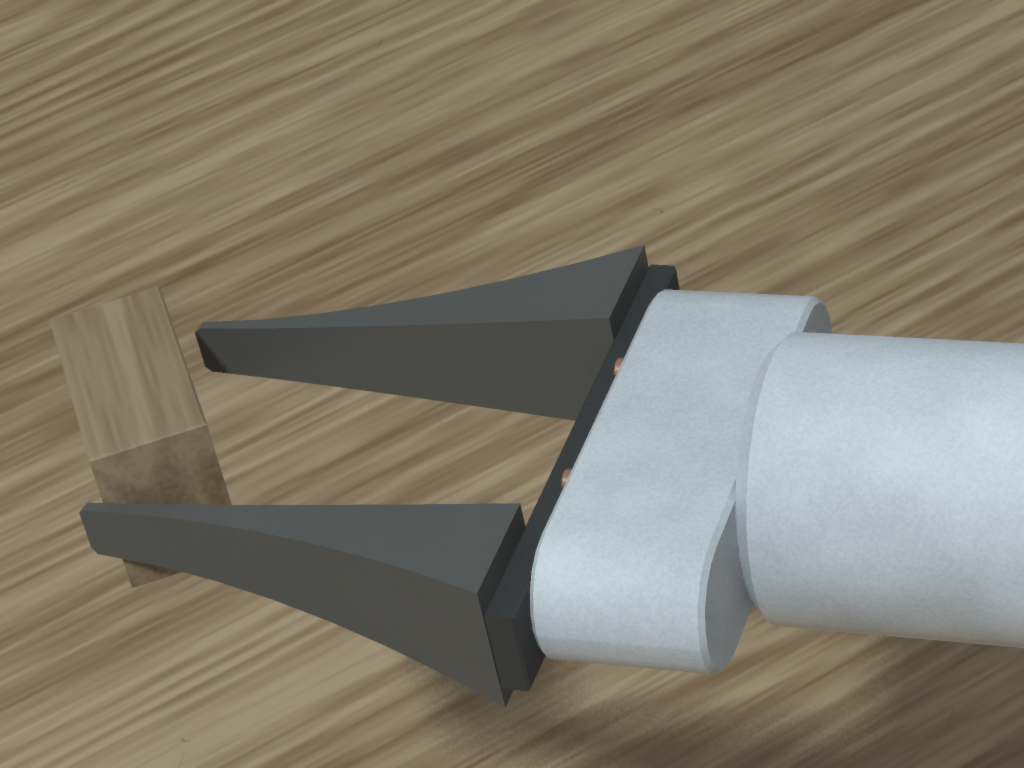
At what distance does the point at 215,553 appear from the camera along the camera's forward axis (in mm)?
579

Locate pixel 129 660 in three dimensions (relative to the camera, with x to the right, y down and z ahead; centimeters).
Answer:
(-10.6, 7.7, 83.3)

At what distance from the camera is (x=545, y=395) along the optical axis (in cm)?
61.2

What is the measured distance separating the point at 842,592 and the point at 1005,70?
463 millimetres

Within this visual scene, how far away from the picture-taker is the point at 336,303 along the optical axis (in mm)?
912

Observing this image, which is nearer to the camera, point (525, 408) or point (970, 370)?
point (970, 370)

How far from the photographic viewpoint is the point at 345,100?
3.163 feet

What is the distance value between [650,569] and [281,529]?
0.08m

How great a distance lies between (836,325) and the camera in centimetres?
90.6

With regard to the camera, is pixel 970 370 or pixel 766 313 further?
pixel 766 313

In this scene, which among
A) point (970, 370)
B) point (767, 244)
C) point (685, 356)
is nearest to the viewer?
point (970, 370)

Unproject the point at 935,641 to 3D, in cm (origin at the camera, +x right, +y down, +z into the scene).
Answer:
(11.8, 7.2, 83.6)

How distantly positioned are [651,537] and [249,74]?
46.4 cm

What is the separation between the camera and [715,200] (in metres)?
0.94

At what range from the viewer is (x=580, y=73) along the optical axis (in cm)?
97.1

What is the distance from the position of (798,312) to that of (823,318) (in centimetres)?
1.2

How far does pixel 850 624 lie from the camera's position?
0.55 metres

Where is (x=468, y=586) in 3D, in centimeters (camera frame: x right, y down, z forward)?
(-0.8, 3.6, 53.7)

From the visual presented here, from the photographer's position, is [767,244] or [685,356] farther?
[767,244]

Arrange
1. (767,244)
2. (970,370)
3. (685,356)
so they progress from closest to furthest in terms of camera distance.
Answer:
(970,370) → (685,356) → (767,244)

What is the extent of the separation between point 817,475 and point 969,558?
0.03 m

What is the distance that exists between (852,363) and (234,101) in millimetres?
454

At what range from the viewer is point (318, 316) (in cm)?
62.3
